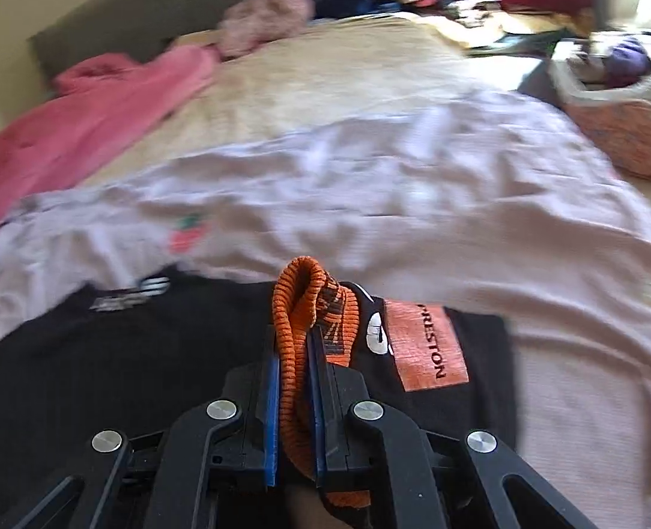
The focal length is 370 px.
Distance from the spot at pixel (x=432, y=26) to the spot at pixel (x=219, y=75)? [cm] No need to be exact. 80
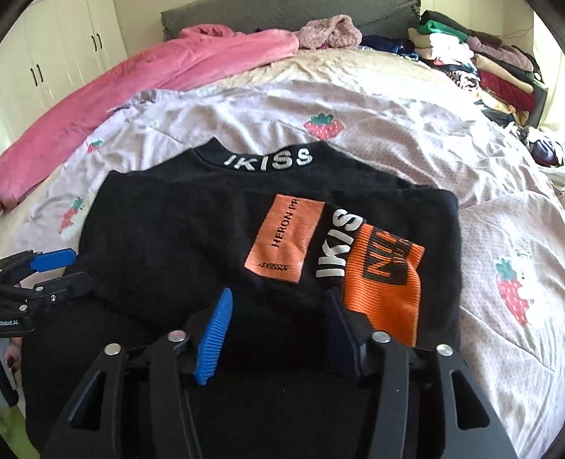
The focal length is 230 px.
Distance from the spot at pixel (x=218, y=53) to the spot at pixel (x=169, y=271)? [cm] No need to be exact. 83
